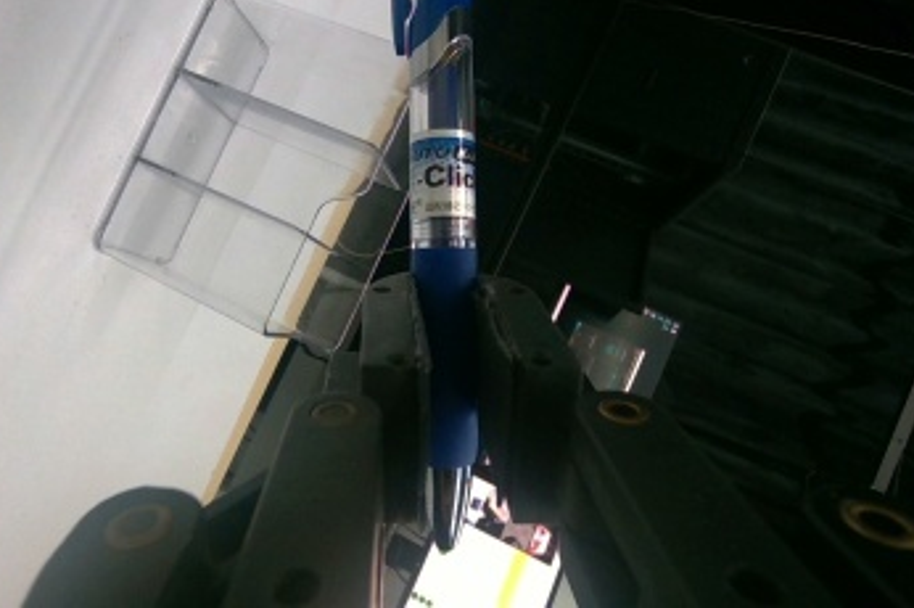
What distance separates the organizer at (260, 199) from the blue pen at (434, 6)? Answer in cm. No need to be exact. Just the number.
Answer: 14
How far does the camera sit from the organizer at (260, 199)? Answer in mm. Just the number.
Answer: 227
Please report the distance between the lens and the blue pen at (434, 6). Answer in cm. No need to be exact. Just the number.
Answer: 10
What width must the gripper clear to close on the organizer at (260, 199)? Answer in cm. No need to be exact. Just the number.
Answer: 11
